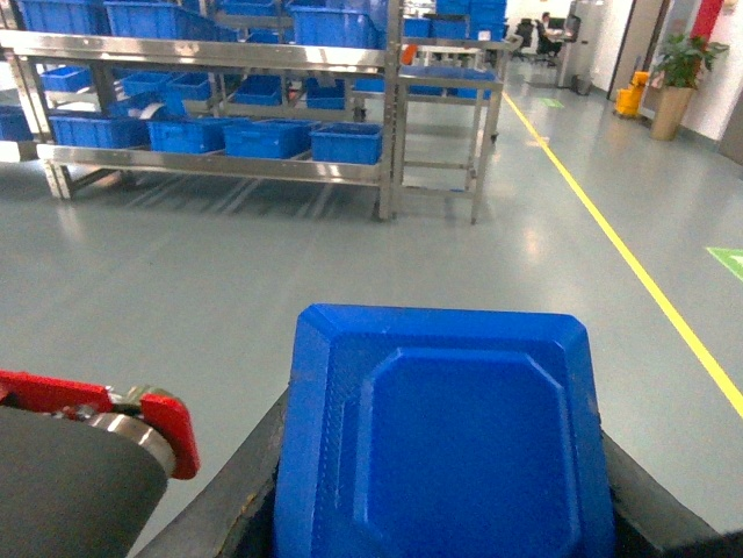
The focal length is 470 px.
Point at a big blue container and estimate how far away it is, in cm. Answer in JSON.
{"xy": [442, 433], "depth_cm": 6.5}
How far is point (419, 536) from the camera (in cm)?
6.2
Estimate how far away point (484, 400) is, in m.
0.07
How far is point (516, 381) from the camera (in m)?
0.07
